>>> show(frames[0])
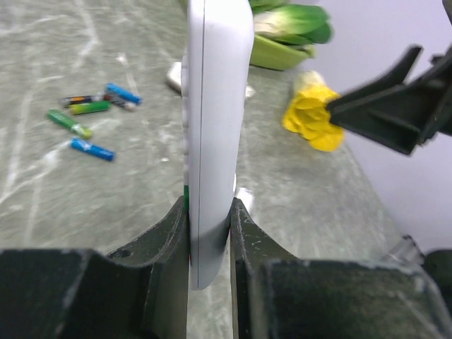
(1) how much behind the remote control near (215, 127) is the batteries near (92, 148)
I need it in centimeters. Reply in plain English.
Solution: 20 centimetres farther.
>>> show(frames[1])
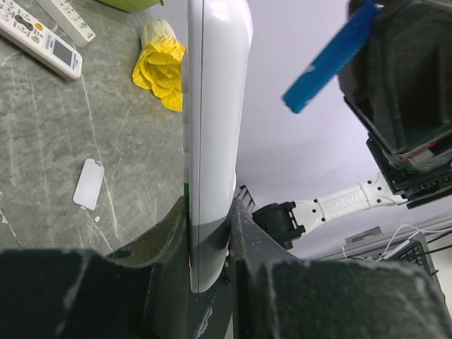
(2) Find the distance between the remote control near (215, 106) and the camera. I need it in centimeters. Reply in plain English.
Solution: Roughly 8 centimetres.
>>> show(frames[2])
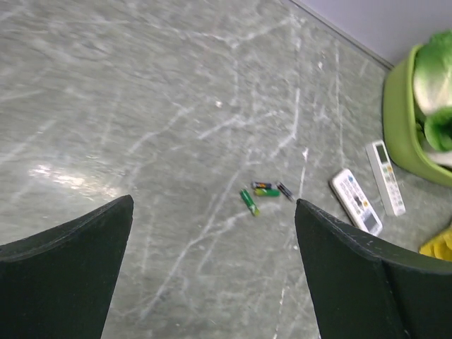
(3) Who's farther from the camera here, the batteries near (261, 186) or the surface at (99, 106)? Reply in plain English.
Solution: Looks like the batteries near (261, 186).
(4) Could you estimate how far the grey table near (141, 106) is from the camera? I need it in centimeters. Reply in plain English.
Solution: Around 38 centimetres.
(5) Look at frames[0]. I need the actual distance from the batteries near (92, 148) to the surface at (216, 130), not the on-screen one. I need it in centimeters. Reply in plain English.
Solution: Around 24 centimetres, point to point.
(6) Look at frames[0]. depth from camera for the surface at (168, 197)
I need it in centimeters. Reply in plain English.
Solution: Roughly 32 centimetres.
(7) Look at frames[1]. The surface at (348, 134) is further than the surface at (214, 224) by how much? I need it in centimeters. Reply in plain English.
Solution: By about 63 centimetres.
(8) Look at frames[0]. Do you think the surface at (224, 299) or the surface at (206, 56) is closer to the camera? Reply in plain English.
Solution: It looks like the surface at (206, 56) is nearer.
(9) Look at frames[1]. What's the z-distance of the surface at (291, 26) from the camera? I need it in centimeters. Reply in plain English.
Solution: Maybe 71 centimetres.
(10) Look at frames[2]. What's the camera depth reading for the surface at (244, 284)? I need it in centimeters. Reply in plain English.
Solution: I'd estimate 39 centimetres.
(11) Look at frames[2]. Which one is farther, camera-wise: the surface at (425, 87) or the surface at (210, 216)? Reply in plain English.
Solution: The surface at (425, 87) is further away.
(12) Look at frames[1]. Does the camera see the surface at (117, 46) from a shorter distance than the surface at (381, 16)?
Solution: nope
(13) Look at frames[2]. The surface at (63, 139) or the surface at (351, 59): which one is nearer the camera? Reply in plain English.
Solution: The surface at (63, 139).
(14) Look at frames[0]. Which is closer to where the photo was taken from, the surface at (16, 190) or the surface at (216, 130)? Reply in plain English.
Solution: The surface at (216, 130) is closest.
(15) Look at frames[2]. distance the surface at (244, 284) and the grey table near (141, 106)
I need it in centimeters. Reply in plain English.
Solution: Best guess: 29 centimetres.
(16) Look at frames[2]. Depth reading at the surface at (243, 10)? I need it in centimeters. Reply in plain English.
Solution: It's about 49 centimetres away.
